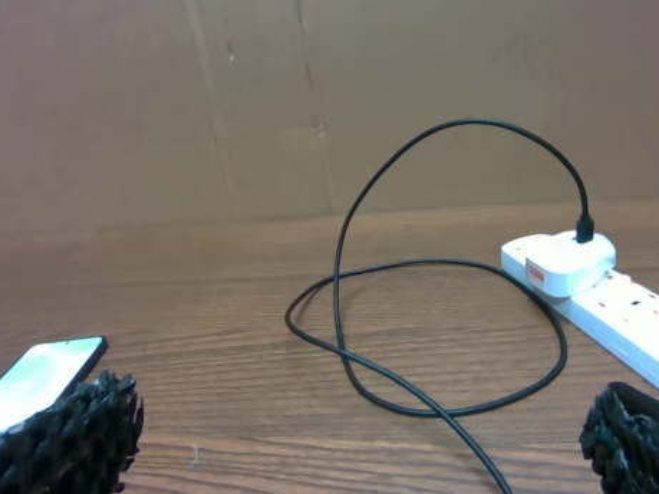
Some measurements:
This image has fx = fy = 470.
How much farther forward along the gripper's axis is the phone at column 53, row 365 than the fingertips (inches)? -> 9.8 inches
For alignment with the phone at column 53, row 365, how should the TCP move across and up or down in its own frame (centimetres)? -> 28.5 centimetres to the left and 20.5 centimetres down
